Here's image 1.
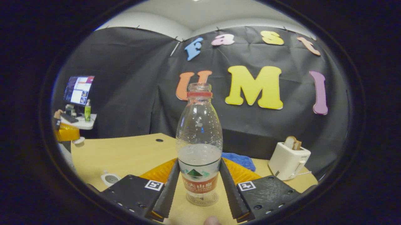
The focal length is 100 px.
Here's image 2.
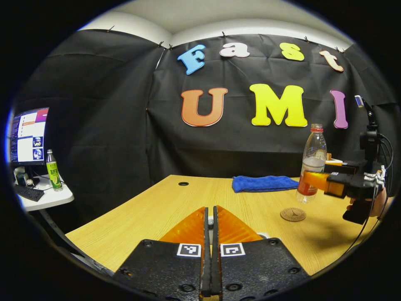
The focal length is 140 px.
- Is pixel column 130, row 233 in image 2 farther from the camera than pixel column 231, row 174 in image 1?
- Yes
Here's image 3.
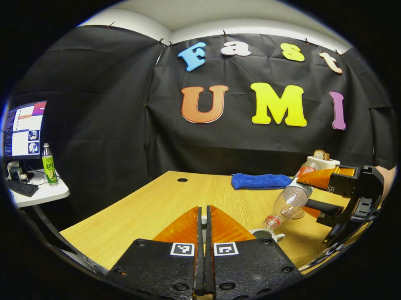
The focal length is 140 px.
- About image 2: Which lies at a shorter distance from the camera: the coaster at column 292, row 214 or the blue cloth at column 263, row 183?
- The coaster
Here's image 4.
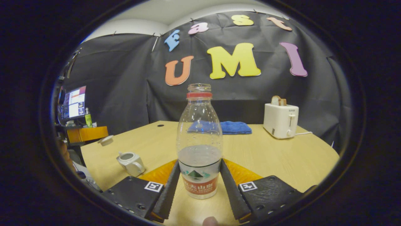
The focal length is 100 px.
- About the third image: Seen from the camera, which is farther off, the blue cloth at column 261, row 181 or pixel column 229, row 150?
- Pixel column 229, row 150
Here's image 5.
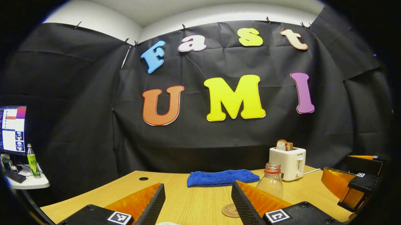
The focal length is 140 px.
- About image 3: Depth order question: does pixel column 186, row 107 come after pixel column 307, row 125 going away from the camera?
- Yes
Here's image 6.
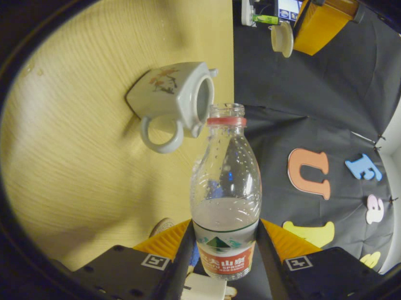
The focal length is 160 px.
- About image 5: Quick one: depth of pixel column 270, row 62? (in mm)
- 739 mm
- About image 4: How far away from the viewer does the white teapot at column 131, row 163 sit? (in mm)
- 168 mm
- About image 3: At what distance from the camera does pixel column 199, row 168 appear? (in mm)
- 799 mm
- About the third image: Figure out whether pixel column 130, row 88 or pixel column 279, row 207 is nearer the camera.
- Pixel column 279, row 207
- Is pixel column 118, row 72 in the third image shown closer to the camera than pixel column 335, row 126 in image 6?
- Yes
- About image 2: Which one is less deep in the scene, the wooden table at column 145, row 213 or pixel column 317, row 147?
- Pixel column 317, row 147
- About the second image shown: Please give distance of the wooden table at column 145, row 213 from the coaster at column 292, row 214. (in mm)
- 453 mm
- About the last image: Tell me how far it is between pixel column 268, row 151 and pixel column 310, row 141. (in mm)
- 347 mm
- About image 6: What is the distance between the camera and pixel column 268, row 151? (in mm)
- 784 mm
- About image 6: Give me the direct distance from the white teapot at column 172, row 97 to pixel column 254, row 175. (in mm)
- 80 mm
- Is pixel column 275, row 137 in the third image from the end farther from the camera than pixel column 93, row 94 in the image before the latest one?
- No
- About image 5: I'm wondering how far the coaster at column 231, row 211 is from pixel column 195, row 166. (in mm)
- 427 mm
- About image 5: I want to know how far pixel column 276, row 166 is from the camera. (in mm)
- 178 mm
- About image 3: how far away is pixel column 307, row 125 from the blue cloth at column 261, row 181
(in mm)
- 466 mm
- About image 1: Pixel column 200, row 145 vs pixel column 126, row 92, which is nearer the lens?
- Pixel column 200, row 145
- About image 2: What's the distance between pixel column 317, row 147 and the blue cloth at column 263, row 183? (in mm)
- 394 mm
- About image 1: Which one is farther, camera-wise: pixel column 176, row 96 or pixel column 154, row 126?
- Pixel column 154, row 126
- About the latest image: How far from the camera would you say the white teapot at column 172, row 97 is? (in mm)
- 83 mm
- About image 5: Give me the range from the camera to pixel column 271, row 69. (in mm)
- 727 mm
